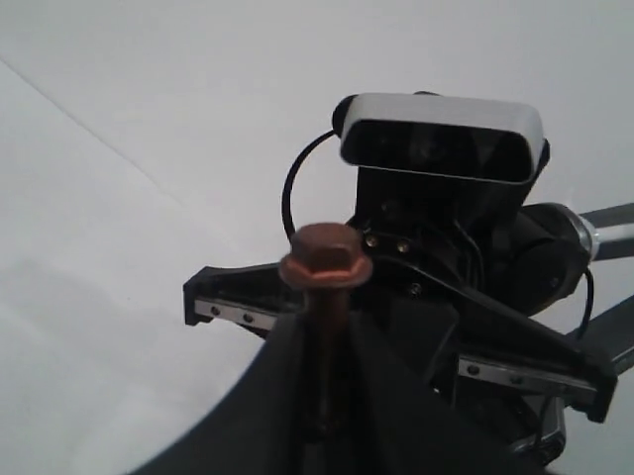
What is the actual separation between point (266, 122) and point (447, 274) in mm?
520

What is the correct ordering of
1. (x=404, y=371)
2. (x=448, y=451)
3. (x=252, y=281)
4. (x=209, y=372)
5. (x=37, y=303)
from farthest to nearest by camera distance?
(x=209, y=372) → (x=37, y=303) → (x=252, y=281) → (x=404, y=371) → (x=448, y=451)

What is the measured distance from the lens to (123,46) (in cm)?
64.2

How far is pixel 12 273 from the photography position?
1.277 ft

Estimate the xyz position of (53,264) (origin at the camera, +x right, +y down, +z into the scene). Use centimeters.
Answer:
(-23.0, 4.2, 43.0)

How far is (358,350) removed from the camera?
95 mm

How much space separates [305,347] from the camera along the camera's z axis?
104 millimetres

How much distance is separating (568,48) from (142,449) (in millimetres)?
658

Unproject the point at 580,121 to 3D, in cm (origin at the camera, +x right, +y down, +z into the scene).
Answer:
(35.6, -12.9, 66.9)

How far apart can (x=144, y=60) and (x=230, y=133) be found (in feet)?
0.468

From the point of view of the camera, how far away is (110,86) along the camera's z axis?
65.9cm

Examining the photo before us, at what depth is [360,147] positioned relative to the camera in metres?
0.185

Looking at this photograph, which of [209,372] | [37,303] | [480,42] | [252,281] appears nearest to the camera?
[252,281]

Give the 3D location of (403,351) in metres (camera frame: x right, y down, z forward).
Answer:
(0.029, 0.045, 0.164)

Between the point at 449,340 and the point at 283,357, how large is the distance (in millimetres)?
91

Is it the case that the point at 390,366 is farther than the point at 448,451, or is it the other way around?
the point at 390,366

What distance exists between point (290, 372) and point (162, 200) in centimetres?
63.9

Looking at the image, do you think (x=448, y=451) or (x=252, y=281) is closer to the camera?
(x=448, y=451)

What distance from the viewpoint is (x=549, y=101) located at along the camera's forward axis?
66.2cm

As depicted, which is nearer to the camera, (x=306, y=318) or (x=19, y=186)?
(x=306, y=318)

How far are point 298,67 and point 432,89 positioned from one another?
18.0 centimetres

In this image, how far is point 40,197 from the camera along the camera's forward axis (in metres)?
0.498

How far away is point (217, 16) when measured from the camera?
62.8 centimetres
